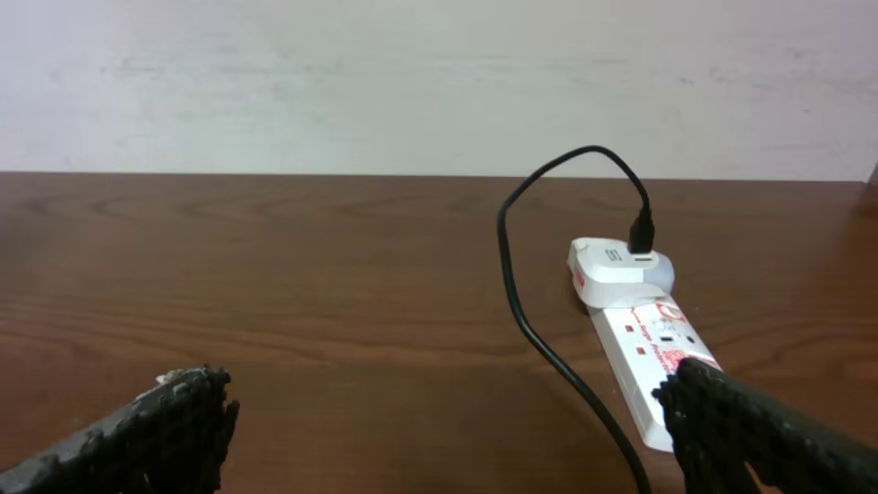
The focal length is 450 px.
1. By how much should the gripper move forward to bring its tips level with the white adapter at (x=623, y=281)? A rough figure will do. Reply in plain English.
217 mm.
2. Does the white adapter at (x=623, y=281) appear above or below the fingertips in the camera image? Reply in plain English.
The white adapter at (x=623, y=281) appears above the fingertips in the camera image.
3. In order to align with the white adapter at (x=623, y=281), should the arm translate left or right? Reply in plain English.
Right, judging by the image.
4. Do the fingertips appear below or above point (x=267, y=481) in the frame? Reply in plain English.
The fingertips appear above point (x=267, y=481) in the frame.
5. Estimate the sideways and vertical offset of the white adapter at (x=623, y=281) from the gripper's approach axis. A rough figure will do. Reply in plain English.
You'd move 138 mm to the right and 90 mm down.
